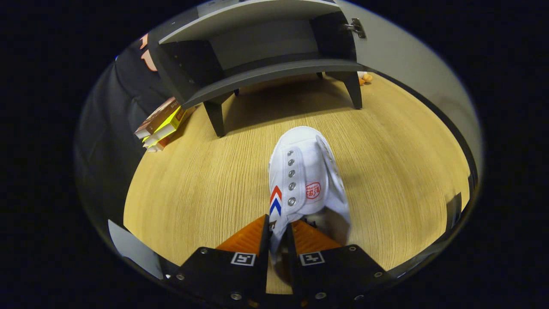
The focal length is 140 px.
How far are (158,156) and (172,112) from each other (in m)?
0.185

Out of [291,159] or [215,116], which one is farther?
[215,116]

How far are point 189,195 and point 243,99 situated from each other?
0.347 m

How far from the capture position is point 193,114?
18.04 inches

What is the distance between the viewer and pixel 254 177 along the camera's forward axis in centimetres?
21.7

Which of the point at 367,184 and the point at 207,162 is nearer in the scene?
the point at 367,184

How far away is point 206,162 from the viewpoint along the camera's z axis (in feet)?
0.874

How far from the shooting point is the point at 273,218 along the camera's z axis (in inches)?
5.19

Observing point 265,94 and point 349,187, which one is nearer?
point 349,187

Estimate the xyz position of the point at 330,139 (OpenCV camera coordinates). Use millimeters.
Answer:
(86, -40, 222)

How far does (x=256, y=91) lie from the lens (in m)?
0.406

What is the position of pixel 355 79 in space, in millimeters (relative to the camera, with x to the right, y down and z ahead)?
(152, -183, 203)

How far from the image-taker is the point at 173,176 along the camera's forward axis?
27.4 cm

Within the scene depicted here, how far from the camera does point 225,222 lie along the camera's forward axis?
18.0 centimetres

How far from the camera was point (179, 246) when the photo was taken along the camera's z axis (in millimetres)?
163

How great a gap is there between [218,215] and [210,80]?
35.6 centimetres

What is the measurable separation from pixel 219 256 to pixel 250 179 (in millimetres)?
157
